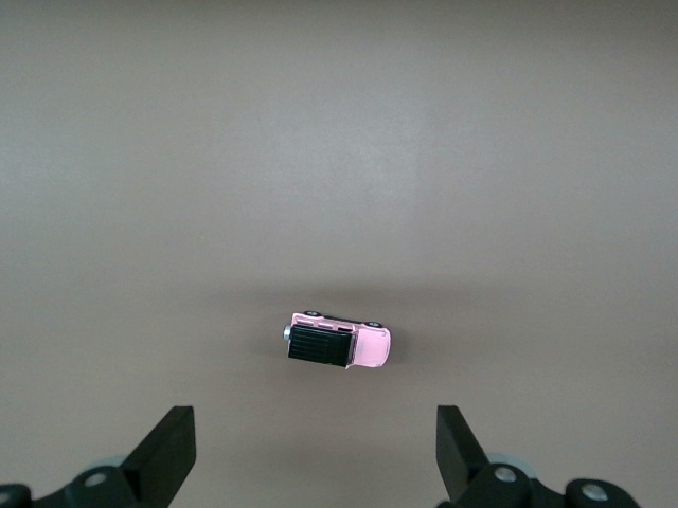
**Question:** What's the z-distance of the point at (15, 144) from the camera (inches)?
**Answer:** about 20.8 in

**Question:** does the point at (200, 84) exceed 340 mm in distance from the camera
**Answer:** yep

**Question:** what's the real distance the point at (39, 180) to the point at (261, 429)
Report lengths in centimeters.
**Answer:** about 44.0 cm

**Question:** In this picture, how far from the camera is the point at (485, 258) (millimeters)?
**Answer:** about 521 mm

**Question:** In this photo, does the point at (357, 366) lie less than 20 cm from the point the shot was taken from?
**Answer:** nope

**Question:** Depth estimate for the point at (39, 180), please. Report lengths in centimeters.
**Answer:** about 53.2 cm

